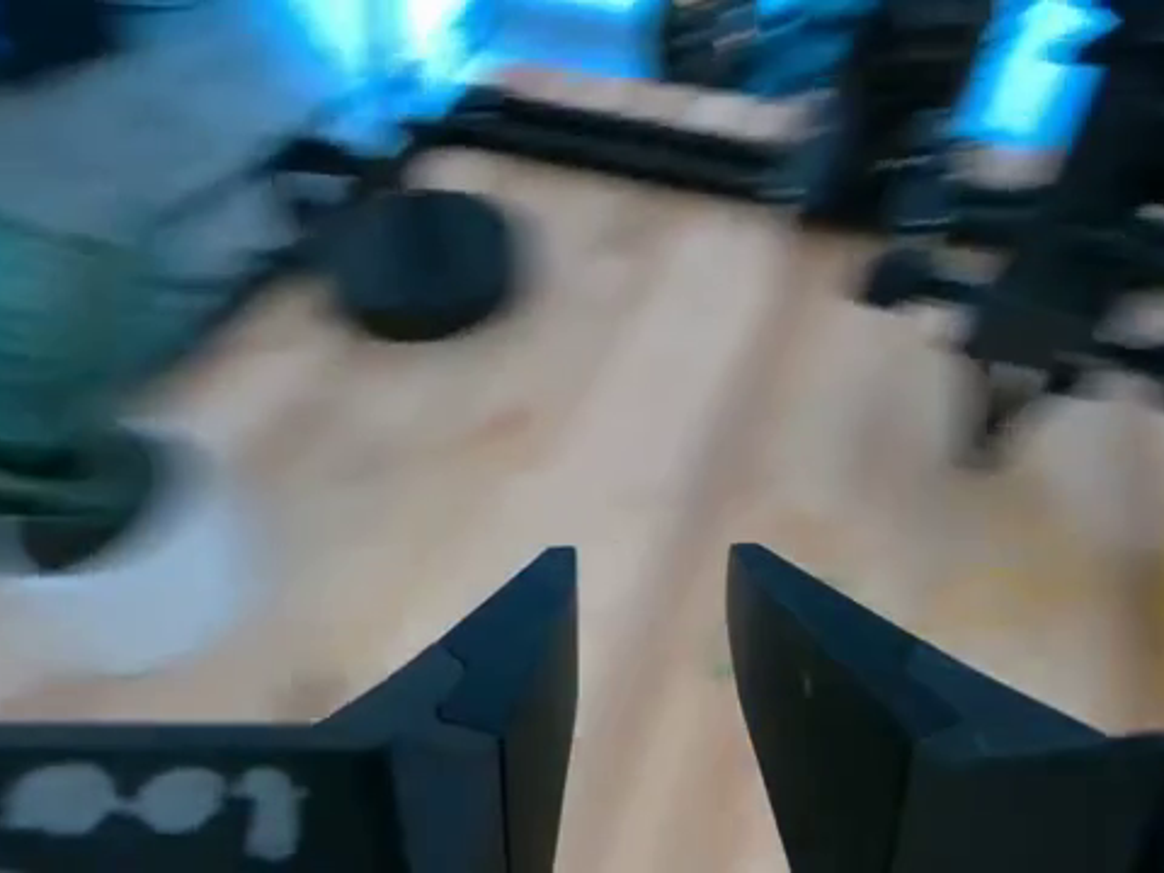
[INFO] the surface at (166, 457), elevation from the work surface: 69mm
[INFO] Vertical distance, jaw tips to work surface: 246mm
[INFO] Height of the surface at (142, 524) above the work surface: 66mm
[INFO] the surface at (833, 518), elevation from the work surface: 0mm
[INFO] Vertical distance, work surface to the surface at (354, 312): 15mm
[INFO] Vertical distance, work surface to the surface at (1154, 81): 210mm
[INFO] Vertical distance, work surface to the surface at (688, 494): 0mm
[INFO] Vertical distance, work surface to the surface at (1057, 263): 135mm
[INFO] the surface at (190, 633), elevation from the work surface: 17mm
